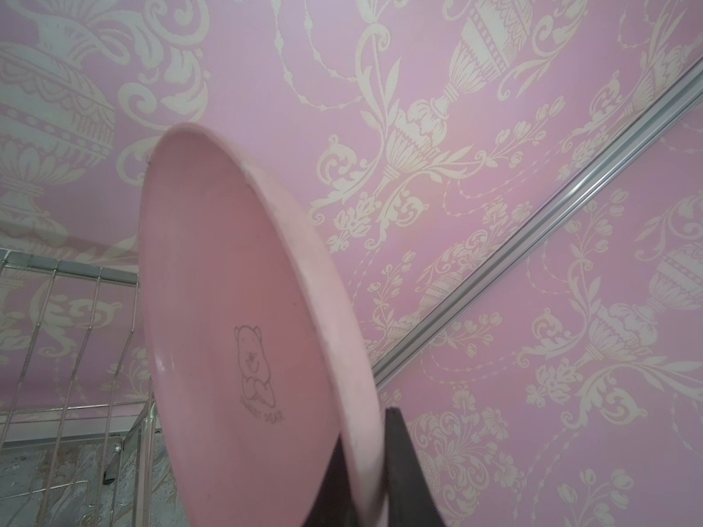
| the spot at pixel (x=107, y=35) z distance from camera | 21 cm. |
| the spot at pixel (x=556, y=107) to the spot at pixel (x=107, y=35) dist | 47 cm. |
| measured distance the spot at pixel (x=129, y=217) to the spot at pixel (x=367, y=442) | 32 cm. |
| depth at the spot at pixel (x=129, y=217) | 29 cm. |
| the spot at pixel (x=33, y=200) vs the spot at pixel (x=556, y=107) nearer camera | The spot at pixel (x=33, y=200). |
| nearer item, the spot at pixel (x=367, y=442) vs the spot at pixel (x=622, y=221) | The spot at pixel (x=367, y=442). |
